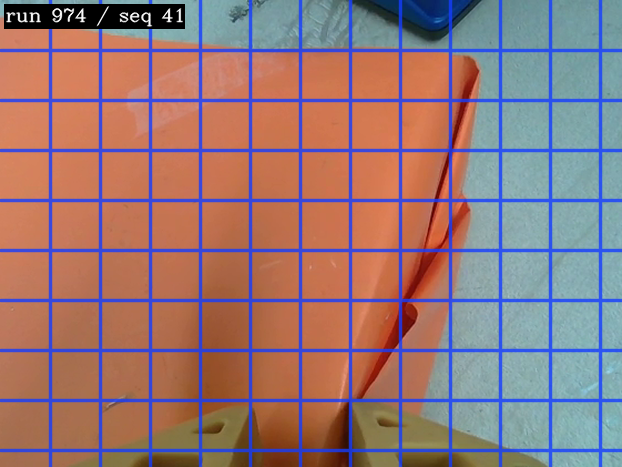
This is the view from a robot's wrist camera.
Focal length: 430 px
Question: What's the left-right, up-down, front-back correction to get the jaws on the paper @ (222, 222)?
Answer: Looks like 1.8 centimetres left, 3.5 centimetres up and 2.8 centimetres forward.

